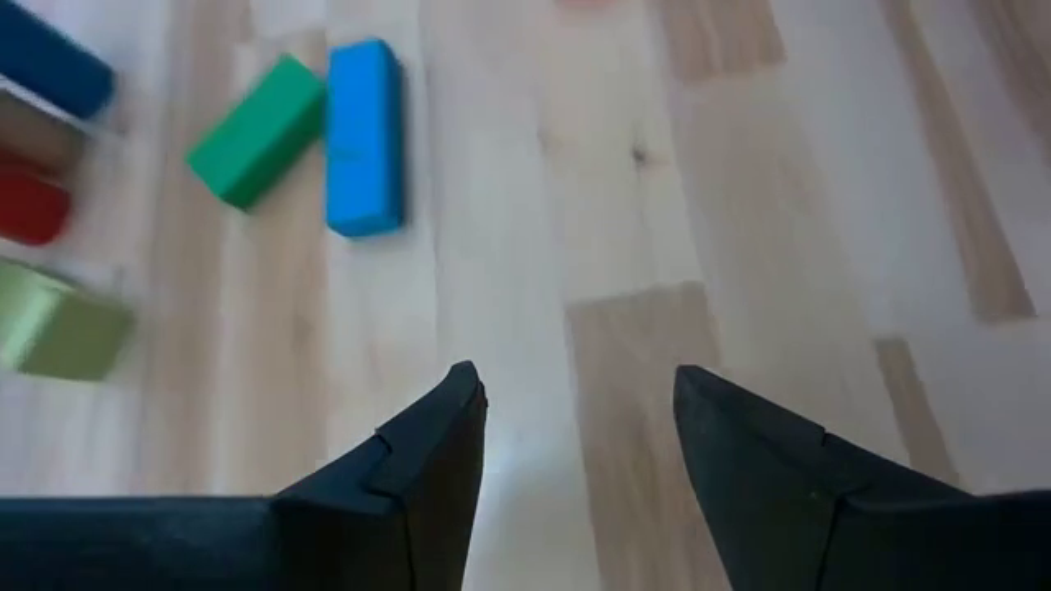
If the green block at pixel 250,148 is handed over to where the blue cylinder at pixel 45,63 sits, which way does it travel in the image, left or right?
A) right
B) left
B

Suppose the green block at pixel 250,148 and the blue cylinder at pixel 45,63 trade spots. Would the green block at pixel 250,148 then be the one farther right in the image?
A) yes
B) no
B

